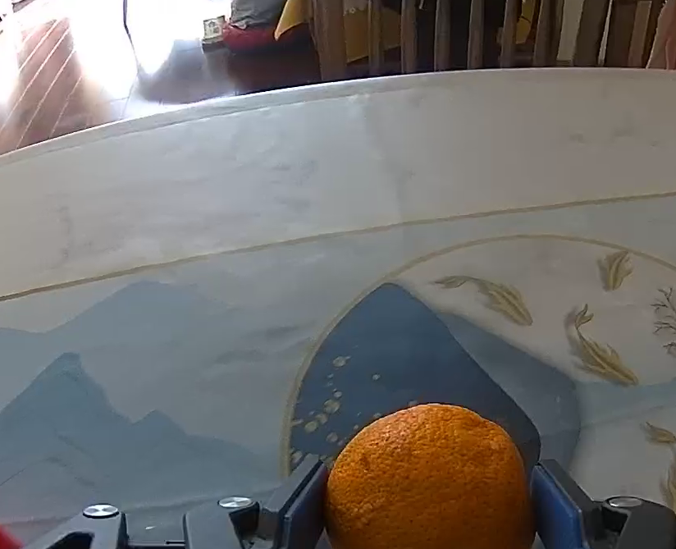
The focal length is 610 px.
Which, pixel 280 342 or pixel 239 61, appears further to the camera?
pixel 239 61

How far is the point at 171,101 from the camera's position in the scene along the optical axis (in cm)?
218.3

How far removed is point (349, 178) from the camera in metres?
0.373

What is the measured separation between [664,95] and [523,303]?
0.290 m

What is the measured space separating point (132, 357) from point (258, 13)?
218.0 centimetres

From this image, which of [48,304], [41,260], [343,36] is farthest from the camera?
[343,36]

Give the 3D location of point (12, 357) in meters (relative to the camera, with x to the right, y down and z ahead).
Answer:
(-0.173, 0.039, 0.290)

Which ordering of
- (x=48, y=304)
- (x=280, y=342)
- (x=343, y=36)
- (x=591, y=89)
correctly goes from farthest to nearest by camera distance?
(x=343, y=36) > (x=591, y=89) > (x=48, y=304) > (x=280, y=342)

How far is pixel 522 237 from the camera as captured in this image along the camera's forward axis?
0.323 m

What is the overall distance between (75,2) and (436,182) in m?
3.988

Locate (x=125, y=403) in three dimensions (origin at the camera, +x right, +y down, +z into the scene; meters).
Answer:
(-0.098, 0.056, 0.263)

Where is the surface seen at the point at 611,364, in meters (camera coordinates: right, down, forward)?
(0.123, 0.040, 0.256)

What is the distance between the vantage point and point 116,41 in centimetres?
276.7

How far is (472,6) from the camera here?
877 mm

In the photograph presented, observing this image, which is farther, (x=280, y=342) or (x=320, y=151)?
(x=320, y=151)

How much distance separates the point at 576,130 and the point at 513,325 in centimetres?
19.8

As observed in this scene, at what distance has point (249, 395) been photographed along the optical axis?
0.261 m

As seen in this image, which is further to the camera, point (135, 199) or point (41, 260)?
point (135, 199)

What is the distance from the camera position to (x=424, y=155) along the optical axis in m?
0.387

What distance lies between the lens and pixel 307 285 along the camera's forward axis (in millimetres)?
307

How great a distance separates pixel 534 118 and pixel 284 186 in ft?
0.612

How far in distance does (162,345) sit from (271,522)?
0.631ft

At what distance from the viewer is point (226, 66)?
2369 mm
